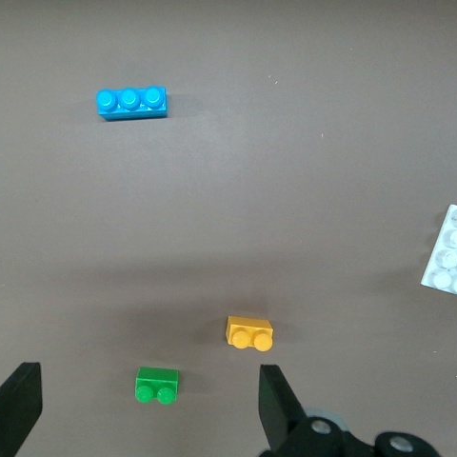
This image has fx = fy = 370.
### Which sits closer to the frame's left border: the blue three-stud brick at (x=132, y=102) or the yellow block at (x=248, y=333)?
the blue three-stud brick

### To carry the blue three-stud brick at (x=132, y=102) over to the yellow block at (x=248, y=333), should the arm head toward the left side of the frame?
no

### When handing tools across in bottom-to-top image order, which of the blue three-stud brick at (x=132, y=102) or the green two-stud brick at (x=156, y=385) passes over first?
the green two-stud brick

